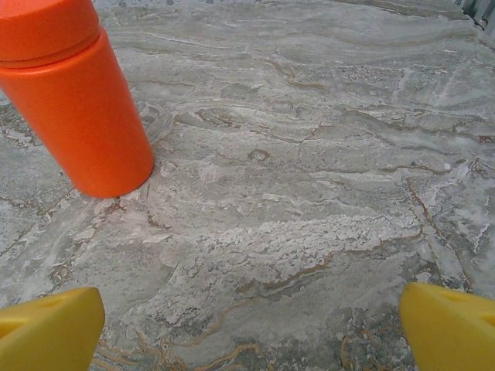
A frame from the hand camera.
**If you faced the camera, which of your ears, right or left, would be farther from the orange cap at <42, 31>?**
left

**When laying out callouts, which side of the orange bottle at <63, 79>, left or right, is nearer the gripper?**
right

